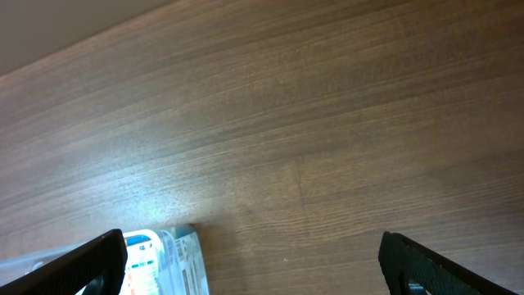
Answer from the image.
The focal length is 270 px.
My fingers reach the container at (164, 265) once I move 0.098 m left, 0.152 m down and 0.123 m forward.
